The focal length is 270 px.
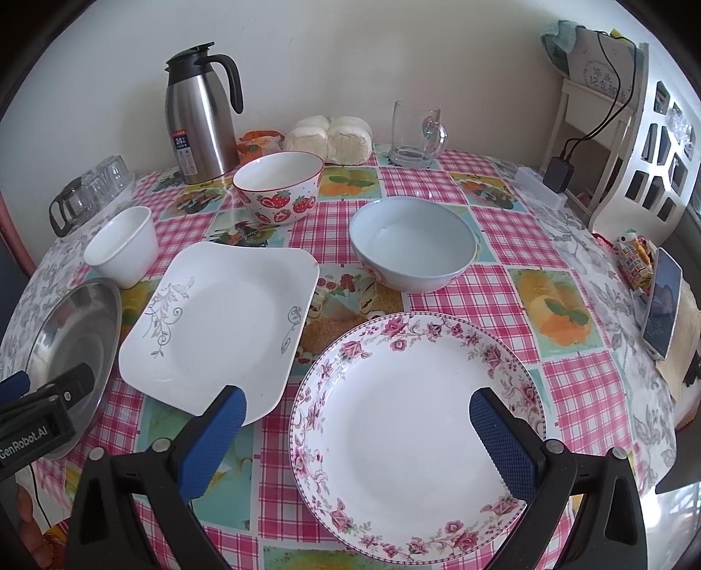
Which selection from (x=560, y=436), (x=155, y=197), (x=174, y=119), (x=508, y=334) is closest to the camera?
(x=560, y=436)

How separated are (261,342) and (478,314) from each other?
19.8cm

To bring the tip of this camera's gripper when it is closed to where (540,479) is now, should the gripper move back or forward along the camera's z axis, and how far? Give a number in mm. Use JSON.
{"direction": "back", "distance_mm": 78}

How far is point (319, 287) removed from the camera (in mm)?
255

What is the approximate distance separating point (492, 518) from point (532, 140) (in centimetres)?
76.1

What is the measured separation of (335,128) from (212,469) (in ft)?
1.500

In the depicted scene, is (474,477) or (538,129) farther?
(538,129)

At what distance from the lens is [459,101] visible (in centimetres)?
43.2

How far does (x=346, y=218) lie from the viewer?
32.1cm

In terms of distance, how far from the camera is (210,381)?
0.622 ft

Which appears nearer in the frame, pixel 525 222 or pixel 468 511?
pixel 468 511

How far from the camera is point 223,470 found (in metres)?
0.153

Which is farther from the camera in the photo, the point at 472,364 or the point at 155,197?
the point at 155,197

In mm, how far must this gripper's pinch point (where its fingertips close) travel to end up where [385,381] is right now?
70

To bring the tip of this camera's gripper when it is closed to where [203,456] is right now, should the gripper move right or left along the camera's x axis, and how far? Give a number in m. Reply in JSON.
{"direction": "left", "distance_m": 0.049}

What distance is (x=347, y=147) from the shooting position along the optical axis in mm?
383

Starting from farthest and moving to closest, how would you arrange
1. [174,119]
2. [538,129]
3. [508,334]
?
[538,129] > [174,119] > [508,334]

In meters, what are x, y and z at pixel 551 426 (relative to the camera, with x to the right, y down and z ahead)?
(0.168, 0.101, 0.169)

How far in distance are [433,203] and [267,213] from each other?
18.4cm

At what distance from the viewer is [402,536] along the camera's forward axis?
0.402 feet

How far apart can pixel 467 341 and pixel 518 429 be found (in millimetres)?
135

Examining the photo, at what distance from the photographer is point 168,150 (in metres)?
0.462

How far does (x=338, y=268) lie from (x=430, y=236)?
9.9 cm

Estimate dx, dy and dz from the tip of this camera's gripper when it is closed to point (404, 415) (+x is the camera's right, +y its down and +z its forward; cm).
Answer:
(3.4, 3.9, 5.0)

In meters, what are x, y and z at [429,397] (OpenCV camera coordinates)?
(0.055, 0.066, 0.187)

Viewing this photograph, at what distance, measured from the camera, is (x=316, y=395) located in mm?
173

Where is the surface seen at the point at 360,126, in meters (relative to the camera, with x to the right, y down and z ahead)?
(0.009, -0.312, 0.383)
